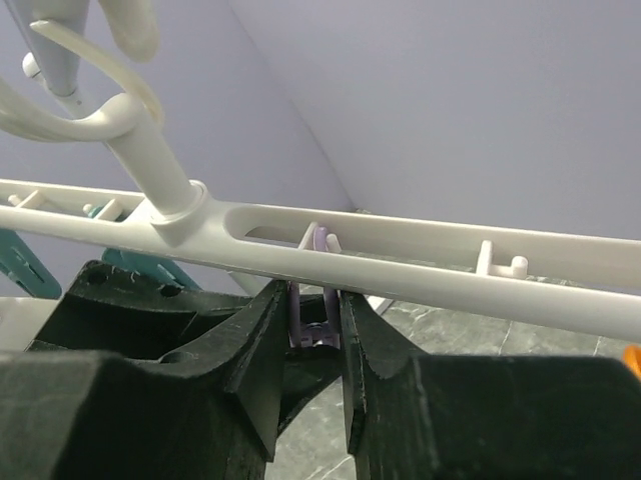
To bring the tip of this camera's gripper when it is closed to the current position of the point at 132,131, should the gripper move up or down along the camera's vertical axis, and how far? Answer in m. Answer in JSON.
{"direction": "up", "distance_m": 0.052}

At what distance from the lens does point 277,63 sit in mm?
714

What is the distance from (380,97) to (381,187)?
0.228 m

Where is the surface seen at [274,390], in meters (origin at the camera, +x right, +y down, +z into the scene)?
(-0.016, 0.045, 0.115)

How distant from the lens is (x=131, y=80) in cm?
12.6

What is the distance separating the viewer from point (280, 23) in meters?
0.618

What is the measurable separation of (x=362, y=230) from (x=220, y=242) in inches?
2.01

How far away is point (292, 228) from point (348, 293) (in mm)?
37

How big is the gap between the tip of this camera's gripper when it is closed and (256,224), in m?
0.033

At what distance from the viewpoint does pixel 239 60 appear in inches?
27.74

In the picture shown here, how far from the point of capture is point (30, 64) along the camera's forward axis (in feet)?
1.085

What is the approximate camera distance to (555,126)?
39.6 cm

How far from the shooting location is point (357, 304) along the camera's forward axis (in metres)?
0.113

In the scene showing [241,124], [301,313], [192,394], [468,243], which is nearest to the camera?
[192,394]

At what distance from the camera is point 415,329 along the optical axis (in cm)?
60.9

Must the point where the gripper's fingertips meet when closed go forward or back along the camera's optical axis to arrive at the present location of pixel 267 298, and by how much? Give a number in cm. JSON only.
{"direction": "back", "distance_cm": 3.1}

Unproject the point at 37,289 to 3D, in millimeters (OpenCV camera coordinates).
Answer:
(-140, 25, 187)

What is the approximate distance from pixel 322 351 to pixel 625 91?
351 millimetres

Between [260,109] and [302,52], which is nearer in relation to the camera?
[302,52]

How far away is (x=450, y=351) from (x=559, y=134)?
31.5 cm

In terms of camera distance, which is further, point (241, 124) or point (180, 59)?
point (241, 124)

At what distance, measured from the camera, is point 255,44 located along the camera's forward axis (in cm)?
71.9

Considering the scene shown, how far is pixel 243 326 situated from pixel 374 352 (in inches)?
1.34

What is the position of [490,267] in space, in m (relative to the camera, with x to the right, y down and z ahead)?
(0.047, 0.009, 0.114)

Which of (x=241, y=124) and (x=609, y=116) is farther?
(x=241, y=124)

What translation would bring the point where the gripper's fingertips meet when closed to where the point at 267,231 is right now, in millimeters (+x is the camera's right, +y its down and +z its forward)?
(-18, -21, 3)

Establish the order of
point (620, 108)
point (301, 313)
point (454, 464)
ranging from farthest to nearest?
point (620, 108), point (301, 313), point (454, 464)
